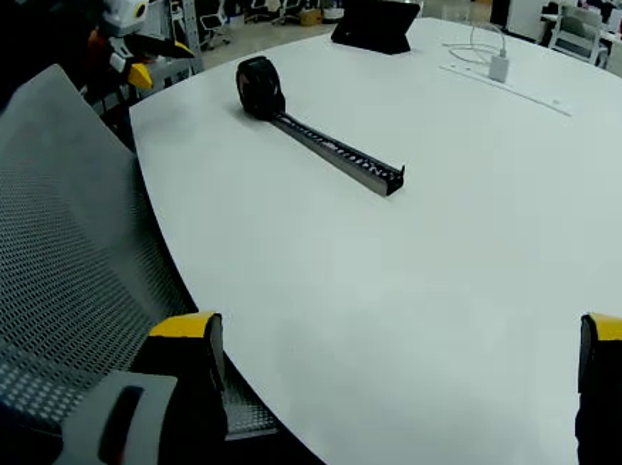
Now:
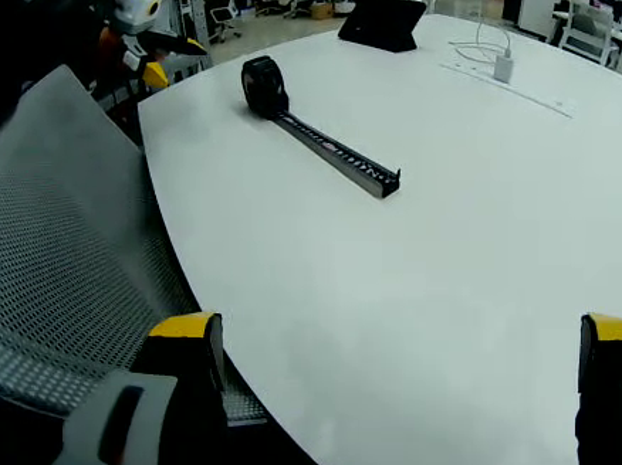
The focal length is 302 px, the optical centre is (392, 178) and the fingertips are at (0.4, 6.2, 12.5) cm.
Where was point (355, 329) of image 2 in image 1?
[355, 329]
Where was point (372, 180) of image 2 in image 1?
[375, 178]
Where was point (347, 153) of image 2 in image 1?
[348, 152]
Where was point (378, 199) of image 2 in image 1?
[382, 197]
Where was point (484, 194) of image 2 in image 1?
[489, 190]
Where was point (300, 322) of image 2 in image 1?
[299, 322]
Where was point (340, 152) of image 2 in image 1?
[340, 151]
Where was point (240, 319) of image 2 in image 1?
[239, 320]
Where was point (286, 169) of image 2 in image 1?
[285, 169]
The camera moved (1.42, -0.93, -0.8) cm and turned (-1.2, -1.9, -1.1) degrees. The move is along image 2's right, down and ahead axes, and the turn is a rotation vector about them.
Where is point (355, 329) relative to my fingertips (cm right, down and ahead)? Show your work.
Same point in image 1: (355, 329)
Lens distortion: too large to triangulate
Estimated depth ≈ 19.9 cm
Right of the camera ≈ -2.6 cm
Down from the camera ≈ 11.0 cm
Offset = (right, down, depth) − fingertips = (-2.6, 11.0, 19.9) − (0.4, 6.2, 12.5) = (-3.0, 4.8, 7.4) cm
Would closing now pinch that exact spot? no
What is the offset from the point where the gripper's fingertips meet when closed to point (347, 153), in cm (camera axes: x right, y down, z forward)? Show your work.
Same point in image 1: (348, 152)
Lens distortion: small
With the camera's turn undone = (348, 152) rotated by (1.2, 1.9, 1.1) degrees = (359, 145)
Parallax in x = 359 − 347 = 12 px
Pixels from centre = 359 − 392 = -33 px
Depth = (focal length × move right − pixels from centre × move ahead) / parallax = (302 × 1.42 − (-33) × (-0.8)) / 12 = (428.84 − 26.4) / 12 = 402.44 / 12 = 33.5 cm
Right of the camera = (x − centre x) × depth / focal length = (347 − 392) × 33.5 / 302 = -5.0 cm
Down from the camera = (y − centre y) × depth / focal length = (153 − 178) × 33.5 / 302 = -2.8 cm
Offset = (right, down, depth) − fingertips = (-5.0, -2.8, 33.5) − (0.4, 6.2, 12.5) = (-5.4, -9.0, 21.0) cm
Would closing now pinch that exact spot? no
